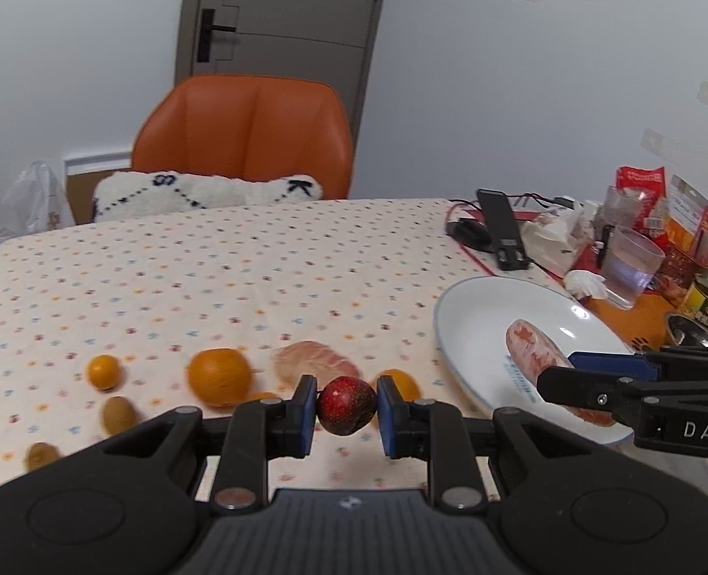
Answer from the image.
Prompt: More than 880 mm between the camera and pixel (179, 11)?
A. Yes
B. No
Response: A

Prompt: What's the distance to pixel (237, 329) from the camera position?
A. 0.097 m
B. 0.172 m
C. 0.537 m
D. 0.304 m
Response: D

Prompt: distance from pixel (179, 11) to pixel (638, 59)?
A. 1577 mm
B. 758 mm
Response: A

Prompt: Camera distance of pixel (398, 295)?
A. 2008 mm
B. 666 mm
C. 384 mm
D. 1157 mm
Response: C

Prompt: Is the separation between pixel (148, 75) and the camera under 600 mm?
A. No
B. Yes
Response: A

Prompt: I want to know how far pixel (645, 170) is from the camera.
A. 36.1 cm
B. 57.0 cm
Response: B

